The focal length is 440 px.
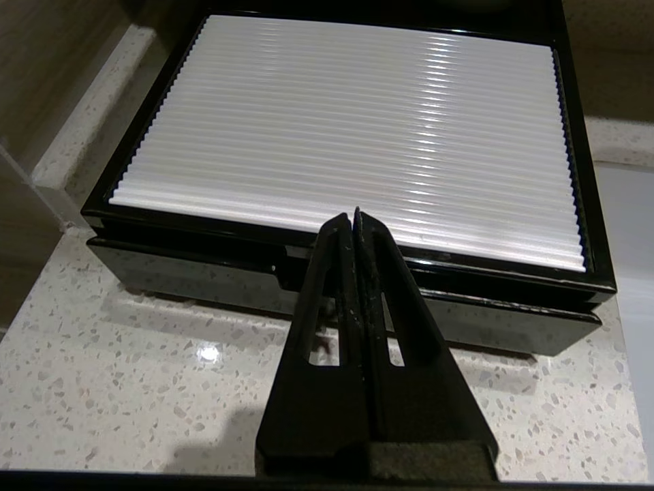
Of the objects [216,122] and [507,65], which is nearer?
[216,122]

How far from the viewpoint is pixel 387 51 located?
24.1 centimetres

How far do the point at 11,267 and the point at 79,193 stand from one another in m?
0.14

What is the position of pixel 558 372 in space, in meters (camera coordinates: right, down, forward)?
(0.112, 0.062, 0.217)

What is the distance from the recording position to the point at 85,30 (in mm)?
251

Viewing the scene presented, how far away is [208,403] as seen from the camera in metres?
0.21

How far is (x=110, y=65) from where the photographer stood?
27.2 cm

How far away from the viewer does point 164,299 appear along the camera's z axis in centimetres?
23.5

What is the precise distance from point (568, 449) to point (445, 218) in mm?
119

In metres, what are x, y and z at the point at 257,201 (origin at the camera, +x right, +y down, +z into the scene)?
(-0.029, -0.018, 0.186)

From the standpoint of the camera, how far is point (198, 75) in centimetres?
23.1

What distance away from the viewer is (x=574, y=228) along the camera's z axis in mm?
182

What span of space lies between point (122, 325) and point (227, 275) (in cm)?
7.8

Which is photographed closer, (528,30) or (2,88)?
(2,88)

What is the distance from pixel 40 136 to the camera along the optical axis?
0.23m

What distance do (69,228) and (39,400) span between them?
100mm

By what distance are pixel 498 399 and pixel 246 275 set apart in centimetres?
13.2

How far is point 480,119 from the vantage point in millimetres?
214

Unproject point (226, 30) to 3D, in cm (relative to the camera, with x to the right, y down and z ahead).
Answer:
(-5.7, -12.2, 25.1)

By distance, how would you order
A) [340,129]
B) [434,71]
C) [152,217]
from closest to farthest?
1. [152,217]
2. [340,129]
3. [434,71]

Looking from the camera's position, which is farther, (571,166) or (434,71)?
(434,71)

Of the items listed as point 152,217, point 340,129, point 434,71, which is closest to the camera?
point 152,217

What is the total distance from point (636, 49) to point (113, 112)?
1.214ft
